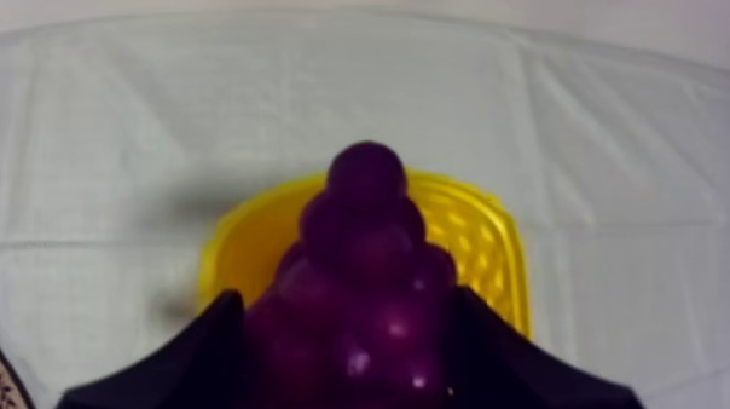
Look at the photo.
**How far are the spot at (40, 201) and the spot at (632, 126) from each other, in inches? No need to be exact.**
About 22 inches.

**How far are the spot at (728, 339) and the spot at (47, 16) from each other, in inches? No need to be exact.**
About 30 inches.

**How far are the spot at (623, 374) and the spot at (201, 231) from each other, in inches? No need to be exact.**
About 15 inches.

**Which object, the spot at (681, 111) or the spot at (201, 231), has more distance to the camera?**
The spot at (681, 111).

